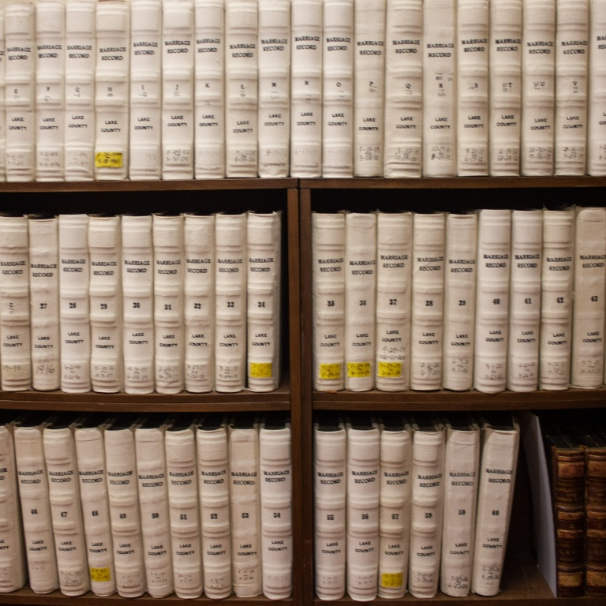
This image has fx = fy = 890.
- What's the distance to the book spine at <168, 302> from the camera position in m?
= 2.22
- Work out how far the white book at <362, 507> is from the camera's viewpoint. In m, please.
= 2.26
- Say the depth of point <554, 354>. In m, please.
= 2.23
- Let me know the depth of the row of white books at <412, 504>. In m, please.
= 2.28
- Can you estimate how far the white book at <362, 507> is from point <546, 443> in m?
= 0.51
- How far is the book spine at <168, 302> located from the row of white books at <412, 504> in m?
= 0.81
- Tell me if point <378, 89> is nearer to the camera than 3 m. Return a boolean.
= true
